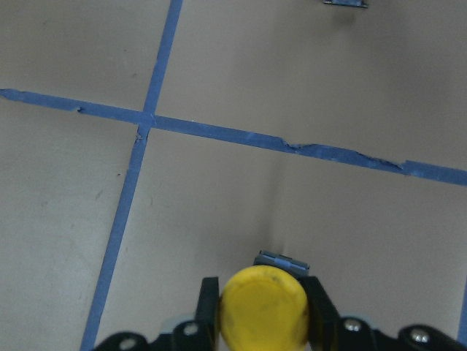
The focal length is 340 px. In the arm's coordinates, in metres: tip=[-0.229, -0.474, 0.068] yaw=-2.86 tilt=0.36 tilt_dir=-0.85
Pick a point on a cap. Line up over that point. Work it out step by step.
Cap: pixel (263, 306)
Where the gripper would land: (259, 297)
Error right in the picture ≈ 0.004 m
Error up in the picture ≈ -0.001 m
Picture right, in the arm's axes = (cos(yaw), sin(yaw)) = (cos(-2.86), sin(-2.86)) = (-0.961, -0.278)
Picture up, in the arm's axes = (-sin(yaw), cos(yaw)) = (0.278, -0.961)
Move = error right × picture right + error up × picture up = 0.004 × (-0.961, -0.278) + (-0.001) × (0.278, -0.961) = (-0.004, 0.000) m
New position = tip + move = (-0.229, -0.474) + (-0.004, 0.000) = (-0.233, -0.474) m
Length of the move = √((-0.004)² + 0.000²) = 0.004 m
Lined up before moving (within 0.02 m)? 0.004 < 0.02, so yes
